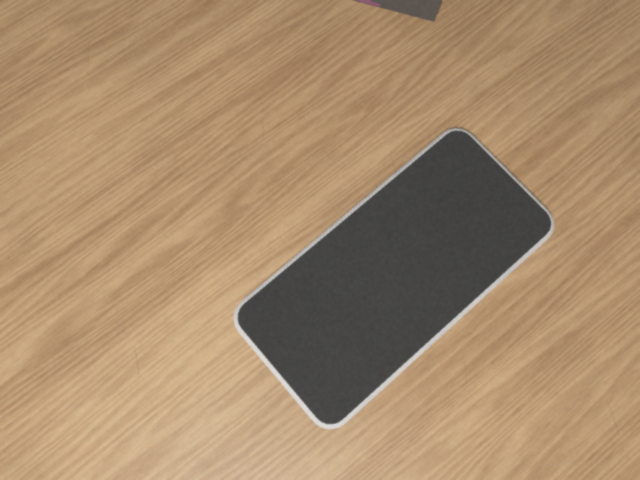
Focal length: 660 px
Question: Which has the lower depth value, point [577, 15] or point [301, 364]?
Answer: point [301, 364]

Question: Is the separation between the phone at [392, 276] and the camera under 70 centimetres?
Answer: yes

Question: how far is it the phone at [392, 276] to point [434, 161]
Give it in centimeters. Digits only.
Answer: 6.5

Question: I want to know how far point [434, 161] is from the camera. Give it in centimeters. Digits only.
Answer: 34.4

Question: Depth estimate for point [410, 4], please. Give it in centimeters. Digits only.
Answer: 36.6

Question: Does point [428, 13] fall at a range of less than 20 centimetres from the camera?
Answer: no

